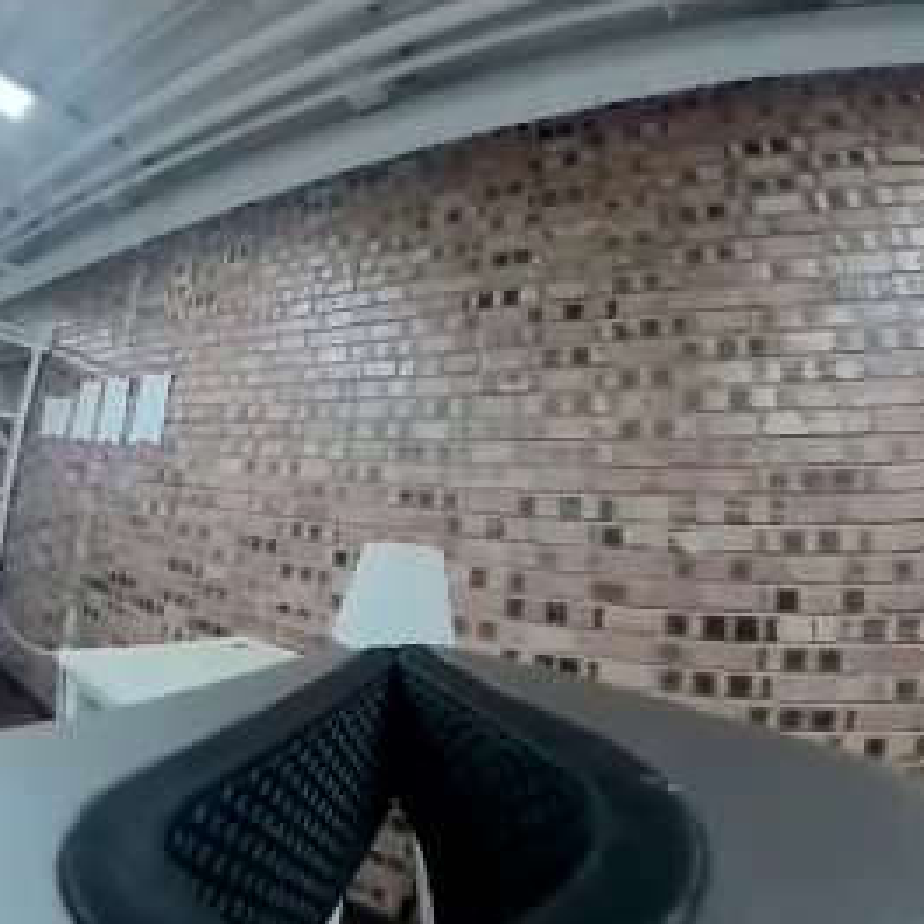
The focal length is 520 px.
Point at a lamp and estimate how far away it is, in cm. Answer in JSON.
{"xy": [397, 596], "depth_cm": 83.0}
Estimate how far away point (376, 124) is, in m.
1.858
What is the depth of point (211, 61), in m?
1.581
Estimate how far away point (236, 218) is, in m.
2.133
